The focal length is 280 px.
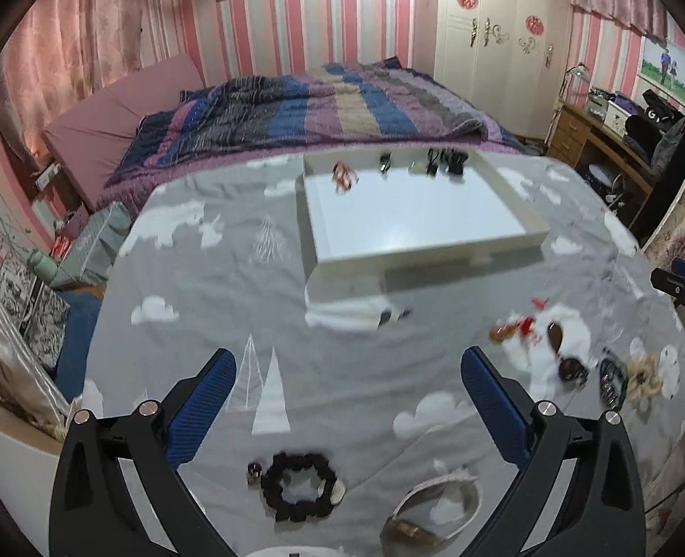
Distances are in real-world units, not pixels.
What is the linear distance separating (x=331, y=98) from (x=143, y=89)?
1390mm

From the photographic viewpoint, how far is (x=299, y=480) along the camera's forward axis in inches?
7.13

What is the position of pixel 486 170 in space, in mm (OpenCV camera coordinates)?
(261, -195, 424)

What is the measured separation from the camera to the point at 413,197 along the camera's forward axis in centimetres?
39.3

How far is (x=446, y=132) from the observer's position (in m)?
1.04

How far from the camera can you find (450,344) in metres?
0.25

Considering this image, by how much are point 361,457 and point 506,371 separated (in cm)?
16.3

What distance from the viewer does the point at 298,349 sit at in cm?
25.5

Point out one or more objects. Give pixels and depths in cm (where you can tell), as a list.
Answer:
- grey printed sheet (204, 275): 30.9 cm
- black scrunchie (300, 485): 17.8 cm
- white headband (431, 509)
- white tray (418, 221): 36.2 cm

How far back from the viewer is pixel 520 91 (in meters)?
1.83

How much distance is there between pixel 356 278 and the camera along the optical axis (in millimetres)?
305

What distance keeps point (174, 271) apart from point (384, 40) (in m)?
2.93

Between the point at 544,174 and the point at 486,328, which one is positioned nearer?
the point at 486,328

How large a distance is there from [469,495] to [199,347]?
294 millimetres

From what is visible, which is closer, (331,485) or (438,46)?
(331,485)

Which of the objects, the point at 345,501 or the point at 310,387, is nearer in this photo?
the point at 345,501

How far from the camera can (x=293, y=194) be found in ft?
1.31

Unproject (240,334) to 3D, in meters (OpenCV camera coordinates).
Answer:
(-0.104, 0.057, 0.263)
